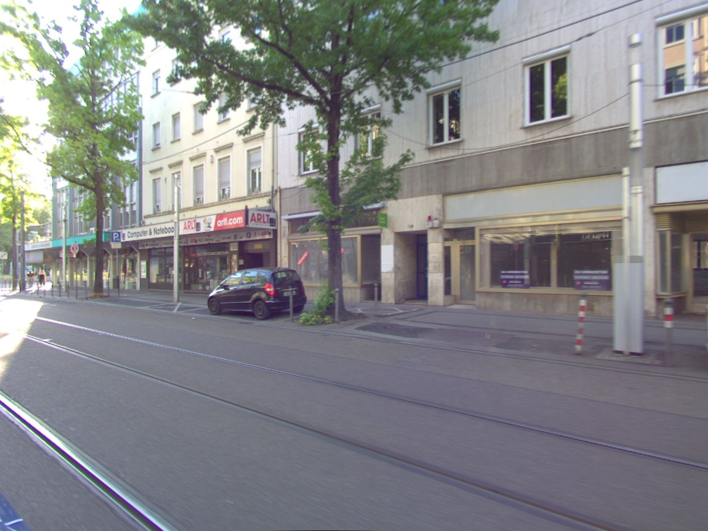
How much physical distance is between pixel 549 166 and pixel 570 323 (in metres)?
4.43

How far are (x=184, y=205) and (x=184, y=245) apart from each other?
7.80 ft

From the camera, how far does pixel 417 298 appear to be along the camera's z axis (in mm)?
17598

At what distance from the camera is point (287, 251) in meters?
20.1

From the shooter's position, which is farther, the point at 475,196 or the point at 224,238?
the point at 224,238

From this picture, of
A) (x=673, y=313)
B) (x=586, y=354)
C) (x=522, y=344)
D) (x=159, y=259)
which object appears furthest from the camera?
(x=159, y=259)

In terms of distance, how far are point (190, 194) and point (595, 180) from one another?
20949 mm

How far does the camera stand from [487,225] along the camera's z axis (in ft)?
46.8

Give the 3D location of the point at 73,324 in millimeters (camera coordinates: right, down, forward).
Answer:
(-8599, 1752, 13054)

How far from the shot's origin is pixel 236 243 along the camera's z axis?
2234 centimetres

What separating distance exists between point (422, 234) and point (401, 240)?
32.9 inches

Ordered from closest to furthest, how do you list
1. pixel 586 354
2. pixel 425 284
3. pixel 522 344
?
pixel 586 354
pixel 522 344
pixel 425 284

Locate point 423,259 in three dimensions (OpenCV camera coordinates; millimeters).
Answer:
(2786, -226, 18013)

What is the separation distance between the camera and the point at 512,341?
9787mm

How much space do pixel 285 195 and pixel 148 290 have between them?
1435 cm

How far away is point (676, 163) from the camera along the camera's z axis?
444 inches

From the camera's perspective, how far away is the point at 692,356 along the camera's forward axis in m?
7.89

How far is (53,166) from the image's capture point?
2252 centimetres

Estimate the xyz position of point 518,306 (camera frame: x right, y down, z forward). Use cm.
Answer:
(493, 120, 1364)

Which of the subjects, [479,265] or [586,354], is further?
[479,265]

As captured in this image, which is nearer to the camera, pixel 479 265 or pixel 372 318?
pixel 372 318

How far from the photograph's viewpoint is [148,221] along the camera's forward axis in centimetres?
2887

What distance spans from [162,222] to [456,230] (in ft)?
66.3
